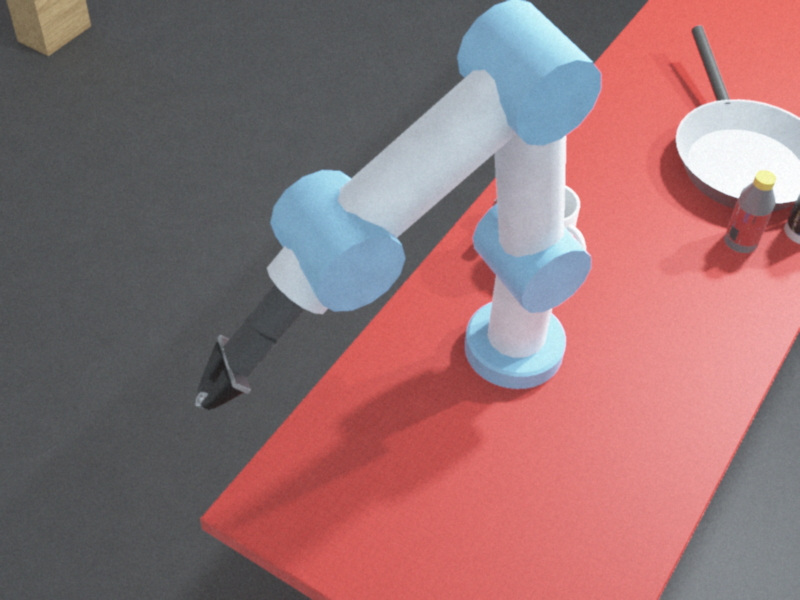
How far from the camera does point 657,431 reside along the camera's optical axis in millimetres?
1439

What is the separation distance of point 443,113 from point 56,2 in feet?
7.092

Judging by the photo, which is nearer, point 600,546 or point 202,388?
point 202,388

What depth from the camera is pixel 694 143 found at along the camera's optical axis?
1.802m

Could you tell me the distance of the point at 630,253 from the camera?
1.643 m

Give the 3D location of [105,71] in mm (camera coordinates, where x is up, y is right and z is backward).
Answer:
(616, -794, -2985)

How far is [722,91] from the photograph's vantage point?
71.73 inches

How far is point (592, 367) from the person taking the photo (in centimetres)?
150.3

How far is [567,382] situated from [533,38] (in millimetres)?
553

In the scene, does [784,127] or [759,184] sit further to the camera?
[784,127]

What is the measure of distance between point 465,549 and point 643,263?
54.7 centimetres

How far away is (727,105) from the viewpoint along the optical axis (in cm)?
181.4

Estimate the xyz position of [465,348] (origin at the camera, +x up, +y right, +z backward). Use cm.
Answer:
(-6.6, 8.9, -150.5)

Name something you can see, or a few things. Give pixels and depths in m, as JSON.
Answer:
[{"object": "pan", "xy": [737, 141], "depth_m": 1.809}]

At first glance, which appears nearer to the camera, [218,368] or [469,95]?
[469,95]

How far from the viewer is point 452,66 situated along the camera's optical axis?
3.051m

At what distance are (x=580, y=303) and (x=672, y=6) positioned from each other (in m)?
0.771

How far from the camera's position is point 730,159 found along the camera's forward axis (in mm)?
1780
